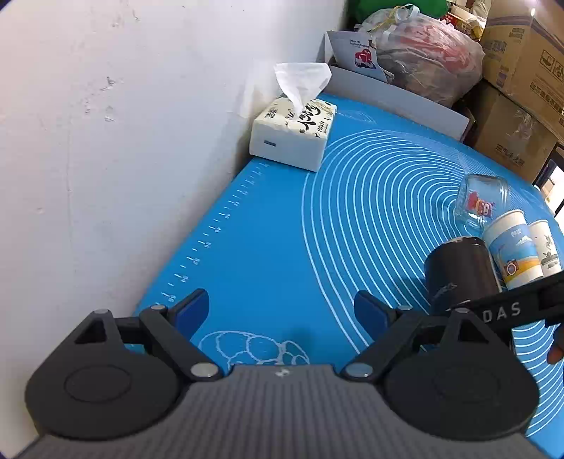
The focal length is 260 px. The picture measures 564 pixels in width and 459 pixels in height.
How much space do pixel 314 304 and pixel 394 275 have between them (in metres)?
0.082

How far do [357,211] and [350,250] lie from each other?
57mm

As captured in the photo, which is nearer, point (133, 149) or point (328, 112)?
point (133, 149)

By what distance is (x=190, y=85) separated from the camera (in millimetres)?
175

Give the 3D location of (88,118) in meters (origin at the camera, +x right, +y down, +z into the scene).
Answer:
(-0.105, -0.060, 0.103)

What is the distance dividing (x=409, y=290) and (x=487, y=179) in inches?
6.81

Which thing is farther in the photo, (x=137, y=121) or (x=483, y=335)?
(x=137, y=121)

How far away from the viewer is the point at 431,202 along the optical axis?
1.005 ft

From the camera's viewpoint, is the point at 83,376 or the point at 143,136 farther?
the point at 143,136

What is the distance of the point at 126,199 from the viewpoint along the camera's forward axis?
0.159m

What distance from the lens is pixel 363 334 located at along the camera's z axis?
18.0cm

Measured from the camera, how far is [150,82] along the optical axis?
0.136 metres

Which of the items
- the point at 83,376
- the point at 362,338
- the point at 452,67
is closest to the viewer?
the point at 83,376

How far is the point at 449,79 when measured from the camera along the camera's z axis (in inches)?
18.00

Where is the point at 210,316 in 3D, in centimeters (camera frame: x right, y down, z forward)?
(-5.2, 6.1, 17.6)

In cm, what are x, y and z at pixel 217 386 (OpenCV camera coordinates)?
(-1.6, 3.7, 5.3)

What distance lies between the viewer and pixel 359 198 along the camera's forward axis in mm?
286

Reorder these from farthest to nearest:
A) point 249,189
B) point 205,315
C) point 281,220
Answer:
point 249,189
point 281,220
point 205,315

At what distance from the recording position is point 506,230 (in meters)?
0.212

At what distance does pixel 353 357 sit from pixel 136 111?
8.71 inches

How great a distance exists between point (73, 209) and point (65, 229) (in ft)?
0.040

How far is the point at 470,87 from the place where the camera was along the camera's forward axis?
1.623 feet

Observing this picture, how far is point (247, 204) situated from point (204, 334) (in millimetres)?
134
